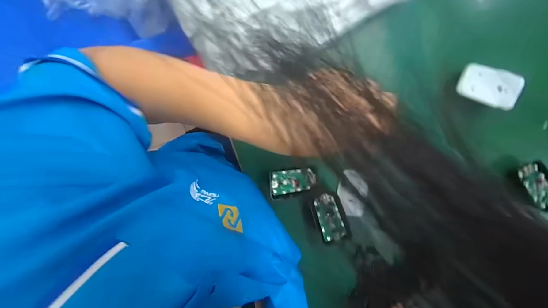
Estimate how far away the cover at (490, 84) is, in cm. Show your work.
Edge pixels: (461, 74), (519, 96)
Actual size: about 8.2 cm
Apparent size = sqrt((519 - 461)^2 + (96 - 74)^2) = 62 px
Focal length: about 240 px
Distance = focal length * actual size / apparent size = 240 * 8.2 / 62 = 31.7 cm
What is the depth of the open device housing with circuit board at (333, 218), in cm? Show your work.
Edge pixels: (321, 193), (337, 241)
Actual size: about 7.1 cm
Apparent size = sqrt((337 - 321)^2 + (241 - 193)^2) = 51 px
Distance = focal length * actual size / apparent size = 240 * 7.1 / 51 = 33.4 cm
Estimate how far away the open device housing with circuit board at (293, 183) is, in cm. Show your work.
Edge pixels: (269, 185), (316, 178)
Actual size: about 6.5 cm
Apparent size = sqrt((316 - 269)^2 + (185 - 178)^2) = 48 px
Distance = focal length * actual size / apparent size = 240 * 6.5 / 48 = 32.5 cm
